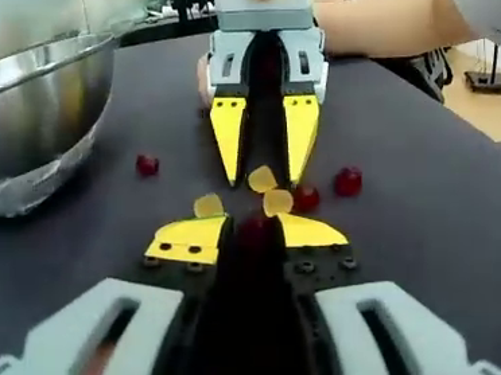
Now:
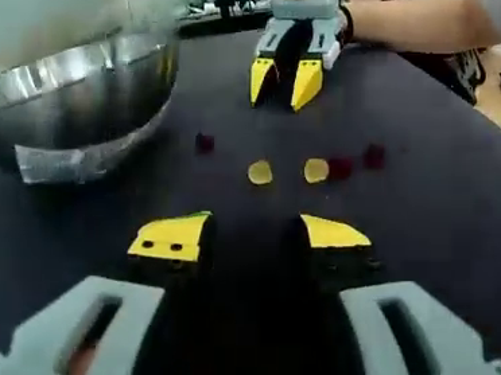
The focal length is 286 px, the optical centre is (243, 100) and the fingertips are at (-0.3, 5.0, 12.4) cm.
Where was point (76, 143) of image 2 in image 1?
out of view
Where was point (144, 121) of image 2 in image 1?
[68, 146]
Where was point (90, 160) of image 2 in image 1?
[10, 195]
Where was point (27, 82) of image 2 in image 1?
out of view
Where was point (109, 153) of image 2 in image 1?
[29, 187]
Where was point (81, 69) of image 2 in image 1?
[10, 78]
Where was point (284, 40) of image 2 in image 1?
[249, 57]
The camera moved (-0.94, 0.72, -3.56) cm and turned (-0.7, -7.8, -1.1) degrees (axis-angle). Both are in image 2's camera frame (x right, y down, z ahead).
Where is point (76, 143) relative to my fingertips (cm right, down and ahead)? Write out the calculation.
In image 1: out of view, so can't triangulate
Depth by eye ≈ 13.6 cm
Right of the camera ≈ -9.2 cm
Down from the camera ≈ 2.3 cm
From the fingertips = (right, down, depth) − fingertips = (-9.2, 2.3, 13.6) − (-0.3, 5.0, 12.4) = (-8.9, -2.7, 1.2) cm
Between the fingers? no
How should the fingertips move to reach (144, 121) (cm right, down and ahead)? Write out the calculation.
In image 1: (68, 146)
Lens distortion: too large to triangulate
Depth by eye ≈ 17.4 cm
Right of the camera ≈ -6.3 cm
Down from the camera ≈ 1.4 cm
From the fingertips = (right, down, depth) − fingertips = (-6.3, 1.4, 17.4) − (-0.3, 5.0, 12.4) = (-6.0, -3.6, 5.0) cm
Between the fingers? no
